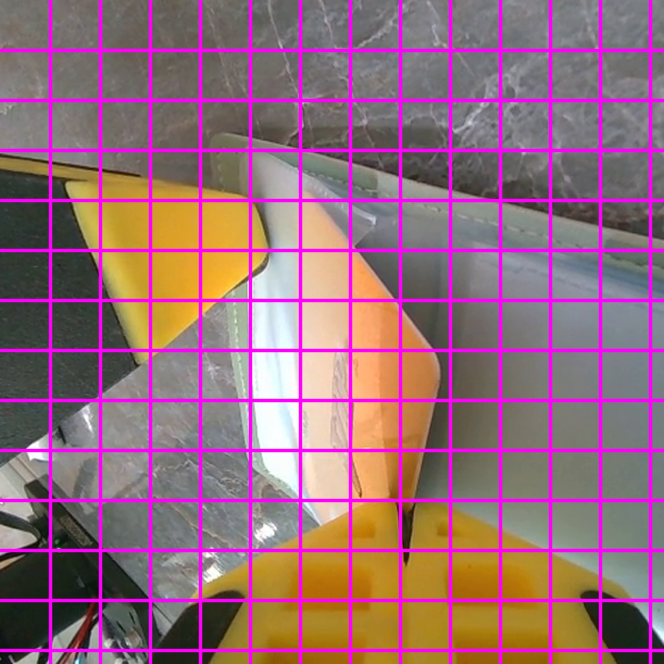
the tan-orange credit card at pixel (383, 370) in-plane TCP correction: 0.2 in left / 0.8 in up
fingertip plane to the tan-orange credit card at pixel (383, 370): 0.7 in
